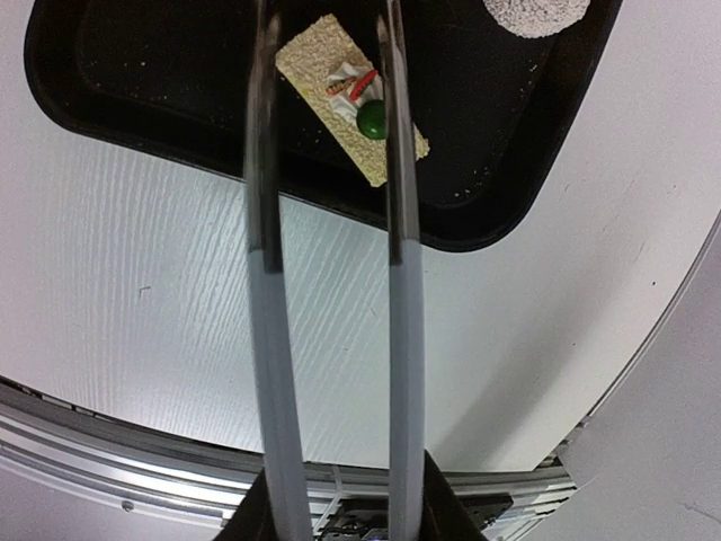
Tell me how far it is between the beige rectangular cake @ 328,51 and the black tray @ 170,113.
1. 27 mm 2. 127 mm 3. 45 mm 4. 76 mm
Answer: 4
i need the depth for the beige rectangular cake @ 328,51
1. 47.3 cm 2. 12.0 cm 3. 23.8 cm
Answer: 2
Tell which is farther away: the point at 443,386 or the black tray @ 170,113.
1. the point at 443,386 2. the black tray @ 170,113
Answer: 1
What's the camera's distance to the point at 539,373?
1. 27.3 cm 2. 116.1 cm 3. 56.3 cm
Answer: 1
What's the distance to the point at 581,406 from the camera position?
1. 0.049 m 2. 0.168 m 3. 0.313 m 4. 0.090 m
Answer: 3
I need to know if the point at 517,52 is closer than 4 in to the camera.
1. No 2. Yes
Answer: 1
